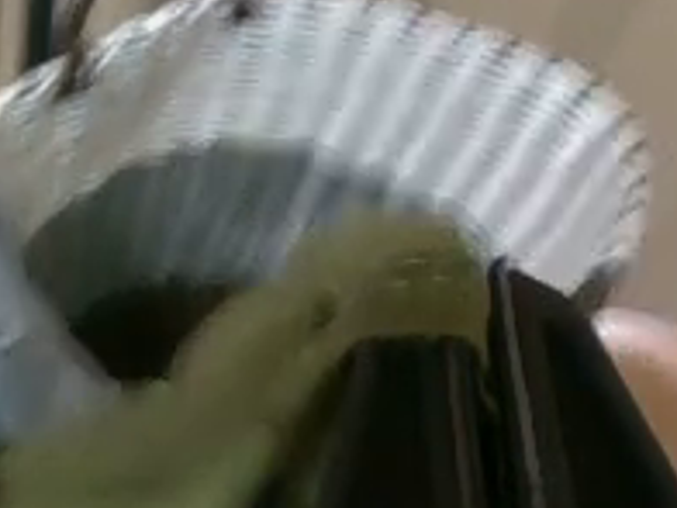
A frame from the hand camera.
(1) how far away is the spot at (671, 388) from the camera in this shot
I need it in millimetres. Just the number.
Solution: 1273
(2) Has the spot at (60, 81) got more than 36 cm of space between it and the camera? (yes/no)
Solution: yes
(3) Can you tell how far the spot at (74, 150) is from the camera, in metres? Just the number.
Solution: 0.71
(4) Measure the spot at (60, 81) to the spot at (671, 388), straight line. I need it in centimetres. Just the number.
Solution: 87
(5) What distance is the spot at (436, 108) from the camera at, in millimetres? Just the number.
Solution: 836
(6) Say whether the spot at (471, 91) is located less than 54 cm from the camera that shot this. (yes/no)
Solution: no
